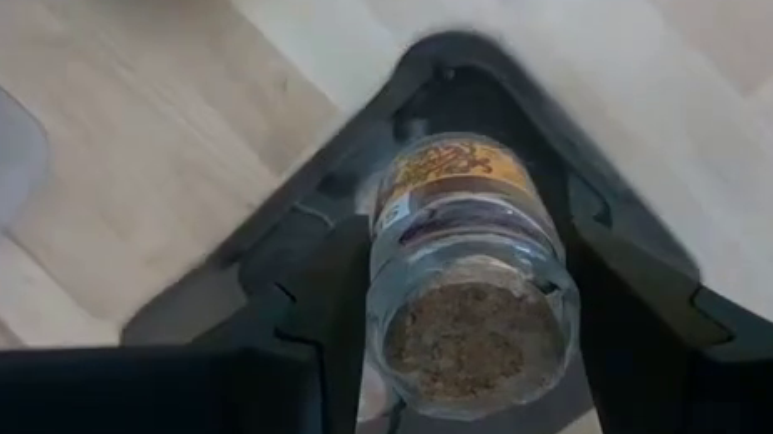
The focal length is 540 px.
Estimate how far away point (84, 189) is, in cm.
29.6
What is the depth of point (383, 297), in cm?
8.5
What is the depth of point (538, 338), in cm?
8.4
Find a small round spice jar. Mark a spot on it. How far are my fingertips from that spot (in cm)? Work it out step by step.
Where the fingertips would meet: pixel (476, 238), depth ≈ 10.9 cm
Small round spice jar: pixel (469, 266), depth ≈ 8.2 cm
Forward = object depth - fingertip depth = 8.2 - 10.9 = -2.7 cm
Right of the fingertips ≈ -0.4 cm
Down from the fingertips ≈ 0.0 cm
Straight-line distance = sqrt(forward^2 + right^2 + down^2) = sqrt((-2.7)^2 + (-0.4)^2 + 0.0^2) = 2.7 cm
